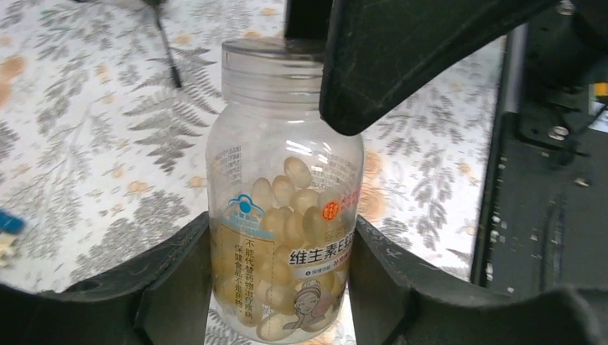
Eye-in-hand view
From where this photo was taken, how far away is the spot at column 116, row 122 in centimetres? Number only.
36.9
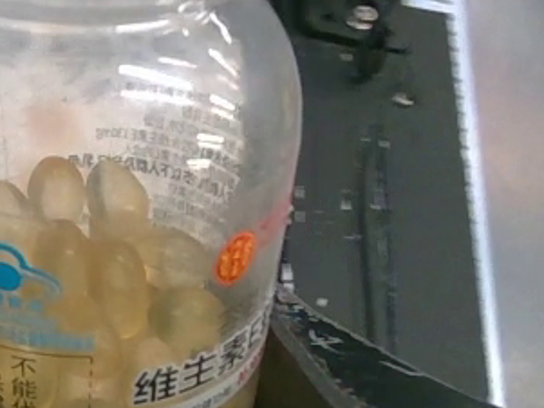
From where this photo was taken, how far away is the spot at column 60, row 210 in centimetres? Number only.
7.1
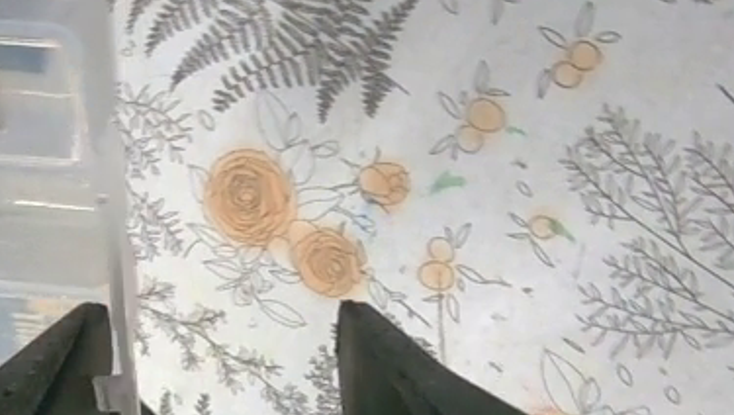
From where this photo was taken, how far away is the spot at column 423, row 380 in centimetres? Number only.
10.6
